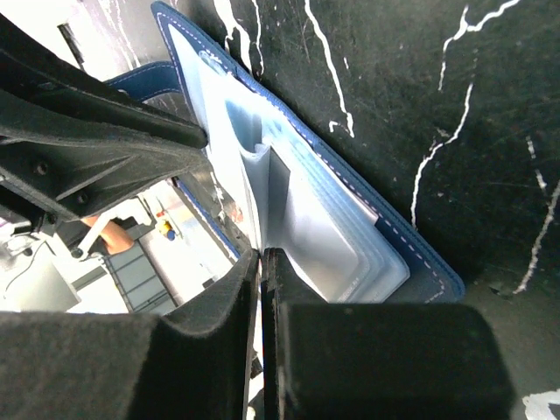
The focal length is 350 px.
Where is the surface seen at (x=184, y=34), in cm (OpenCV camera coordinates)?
(-3.9, -7.3, 13.9)

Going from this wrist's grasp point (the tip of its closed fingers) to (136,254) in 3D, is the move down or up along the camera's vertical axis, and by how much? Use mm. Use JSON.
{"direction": "down", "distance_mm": 284}

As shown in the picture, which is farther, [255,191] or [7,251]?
[7,251]

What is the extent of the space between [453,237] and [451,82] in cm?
3.8

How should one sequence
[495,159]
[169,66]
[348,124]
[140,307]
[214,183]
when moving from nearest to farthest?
[495,159] → [348,124] → [169,66] → [214,183] → [140,307]

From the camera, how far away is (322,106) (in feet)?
0.33

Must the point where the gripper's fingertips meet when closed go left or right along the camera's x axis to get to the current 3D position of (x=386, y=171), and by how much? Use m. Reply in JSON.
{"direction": "right", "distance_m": 0.036}

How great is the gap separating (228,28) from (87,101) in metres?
0.09

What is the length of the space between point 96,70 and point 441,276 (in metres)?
0.58

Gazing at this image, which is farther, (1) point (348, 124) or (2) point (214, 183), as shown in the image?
(2) point (214, 183)

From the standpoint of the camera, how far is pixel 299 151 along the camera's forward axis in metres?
0.11

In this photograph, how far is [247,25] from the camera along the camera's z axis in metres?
0.11

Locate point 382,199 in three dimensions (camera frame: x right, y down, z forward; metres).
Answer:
(0.029, -0.004, 0.098)

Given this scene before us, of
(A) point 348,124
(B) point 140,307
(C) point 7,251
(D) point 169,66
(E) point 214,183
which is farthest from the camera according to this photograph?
(B) point 140,307

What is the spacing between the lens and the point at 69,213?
18.5 cm

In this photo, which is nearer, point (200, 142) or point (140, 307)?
point (200, 142)

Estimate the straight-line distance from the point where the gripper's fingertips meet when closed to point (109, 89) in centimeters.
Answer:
11.5

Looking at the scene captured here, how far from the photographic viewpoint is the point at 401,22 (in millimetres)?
65

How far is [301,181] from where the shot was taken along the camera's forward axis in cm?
11.4

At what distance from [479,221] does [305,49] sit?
0.06 meters

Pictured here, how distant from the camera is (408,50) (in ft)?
0.22

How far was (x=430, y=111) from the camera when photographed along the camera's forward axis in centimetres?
7.1

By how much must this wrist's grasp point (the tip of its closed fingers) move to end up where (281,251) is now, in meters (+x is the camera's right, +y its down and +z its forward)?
(0.008, -0.002, -0.016)

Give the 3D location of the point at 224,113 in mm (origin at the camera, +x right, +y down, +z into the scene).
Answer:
(-22, -39, 135)

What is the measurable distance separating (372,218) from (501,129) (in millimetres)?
44

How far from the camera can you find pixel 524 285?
0.07 m

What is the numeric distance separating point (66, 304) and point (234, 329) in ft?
3.64
